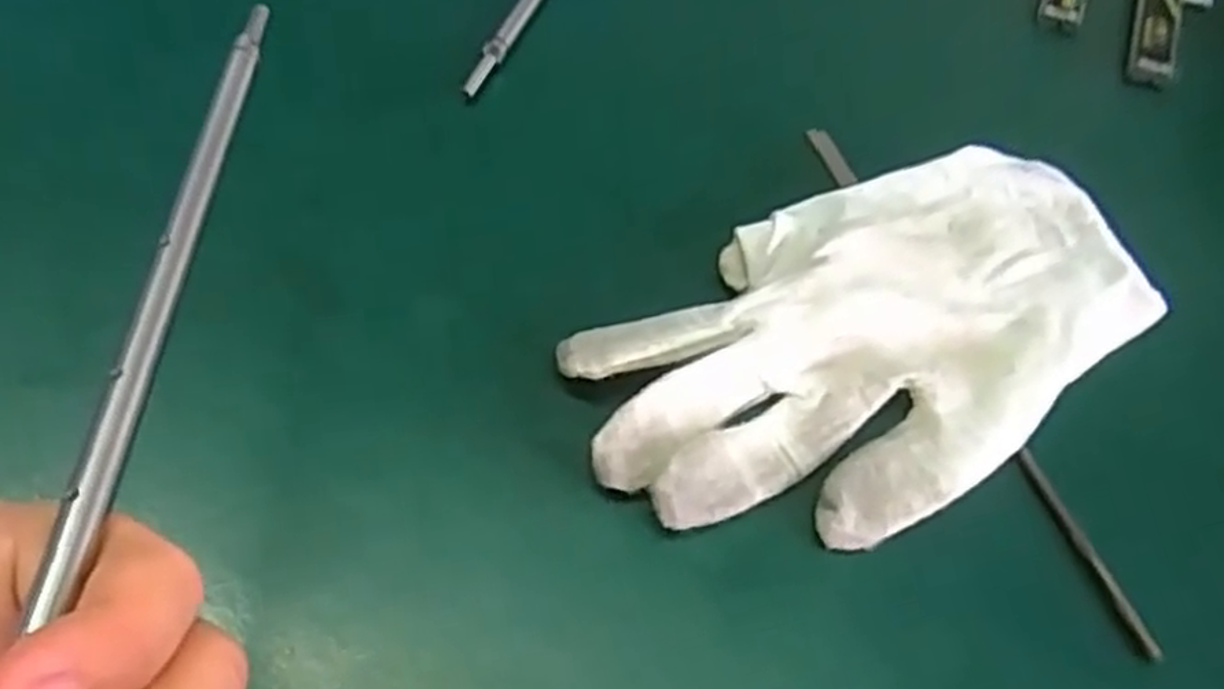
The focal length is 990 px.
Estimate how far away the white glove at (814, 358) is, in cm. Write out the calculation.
Opposite edges: (603, 489), (1075, 186)
Physical span: about 16.3 cm
Span in pixels = sqrt((1075 - 603)^2 + (489 - 186)^2) = 561 px
Distance = focal length * physical span / span in pixels = 990 * 16.3 / 561 = 28.8 cm
